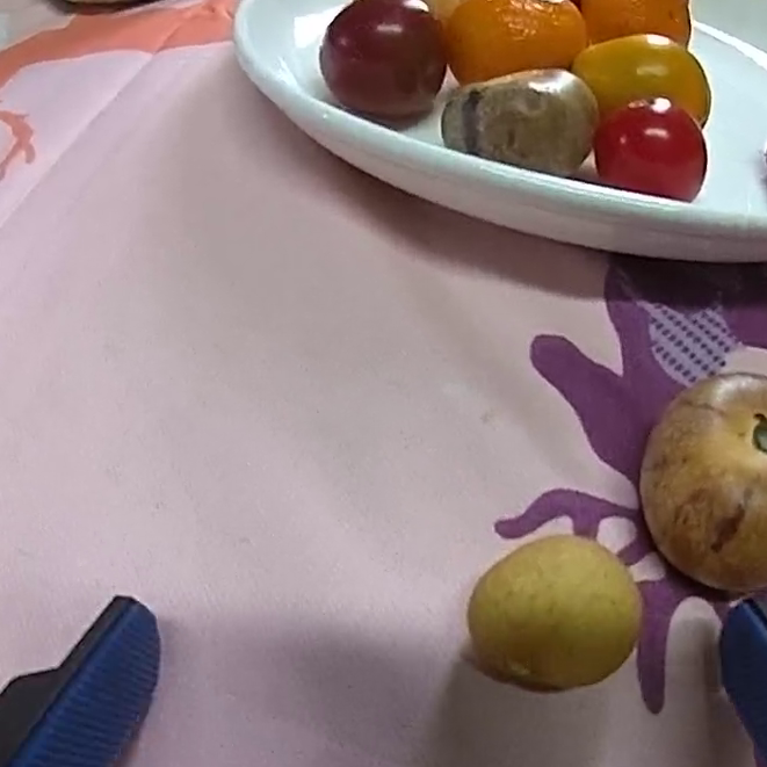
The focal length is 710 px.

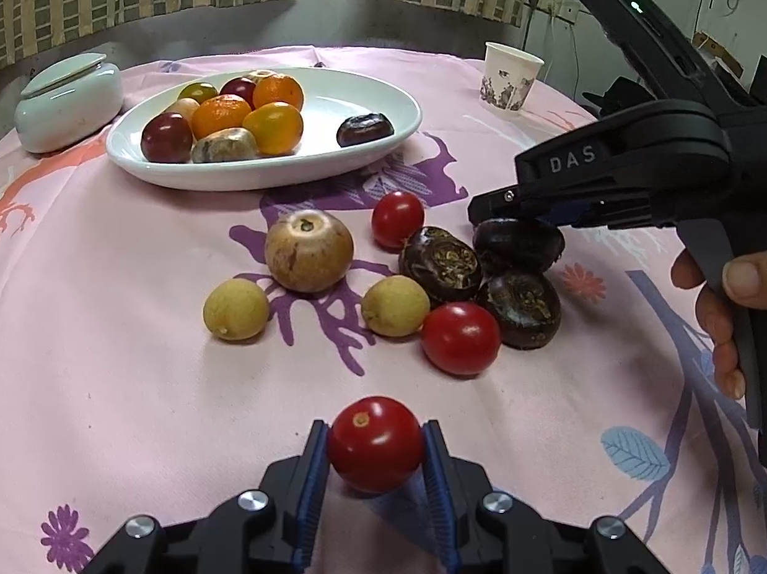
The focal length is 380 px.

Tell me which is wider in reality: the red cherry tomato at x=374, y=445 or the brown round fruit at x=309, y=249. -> brown round fruit
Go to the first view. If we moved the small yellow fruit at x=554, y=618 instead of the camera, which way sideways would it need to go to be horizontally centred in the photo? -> left
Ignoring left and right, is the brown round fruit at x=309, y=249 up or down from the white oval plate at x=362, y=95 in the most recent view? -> down
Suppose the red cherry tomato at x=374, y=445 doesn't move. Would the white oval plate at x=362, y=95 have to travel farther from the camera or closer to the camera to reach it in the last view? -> closer
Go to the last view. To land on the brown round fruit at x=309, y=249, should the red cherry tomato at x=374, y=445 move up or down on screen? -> up
